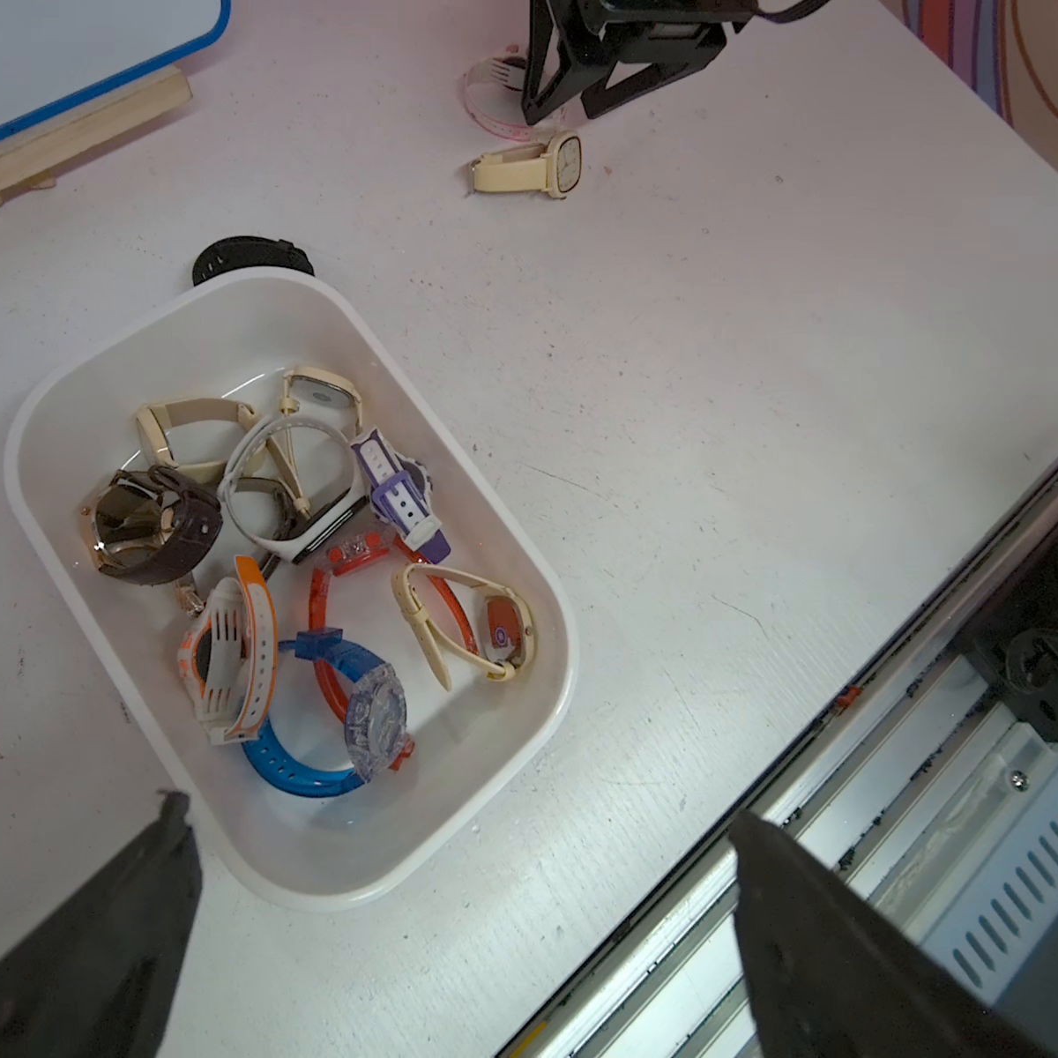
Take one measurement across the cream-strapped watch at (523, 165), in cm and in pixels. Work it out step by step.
Real span ≈ 7.2 cm
Edge pixels: (472, 165), (581, 165)
Span in the image = 581 − 472 = 109 px
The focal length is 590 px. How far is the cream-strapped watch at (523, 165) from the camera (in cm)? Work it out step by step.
Depth = focal length × real span ÷ span in the image = 590 × 7.2 ÷ 109 = 39.0 cm
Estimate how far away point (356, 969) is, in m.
0.263
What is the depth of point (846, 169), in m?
0.428
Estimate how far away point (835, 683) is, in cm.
32.4
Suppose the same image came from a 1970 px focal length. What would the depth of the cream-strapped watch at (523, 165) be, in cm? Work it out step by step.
Depth = focal length × real span ÷ span in the image = 1970 × 7.2 ÷ 109 = 130.1 cm
